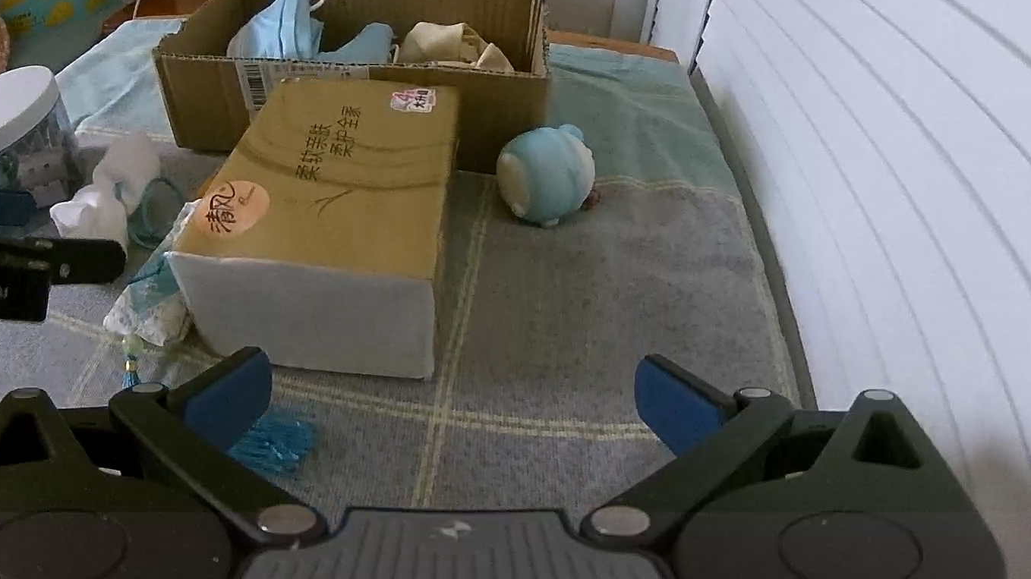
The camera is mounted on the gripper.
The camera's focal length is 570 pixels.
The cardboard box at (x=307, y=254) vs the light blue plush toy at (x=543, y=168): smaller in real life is the light blue plush toy.
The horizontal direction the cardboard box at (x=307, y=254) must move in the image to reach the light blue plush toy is right.
